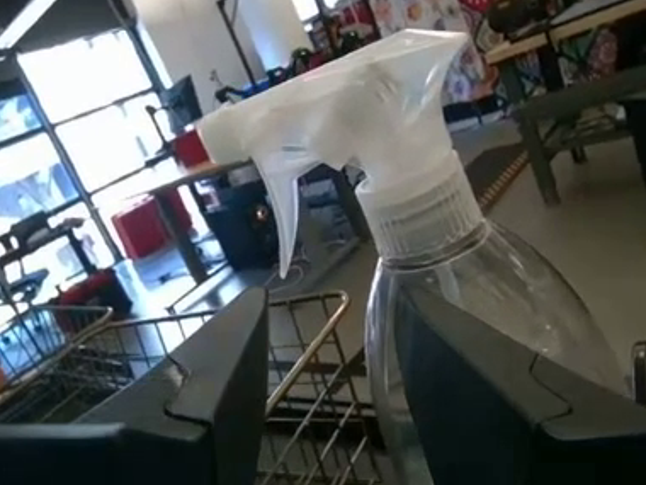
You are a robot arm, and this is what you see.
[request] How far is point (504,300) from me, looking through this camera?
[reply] 6.7 inches
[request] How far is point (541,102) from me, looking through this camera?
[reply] 103.8 inches
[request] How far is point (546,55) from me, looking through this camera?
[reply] 114.7 inches
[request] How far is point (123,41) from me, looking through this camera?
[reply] 200.3 inches
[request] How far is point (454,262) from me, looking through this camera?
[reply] 6.6 inches
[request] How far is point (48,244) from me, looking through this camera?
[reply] 182.4 inches
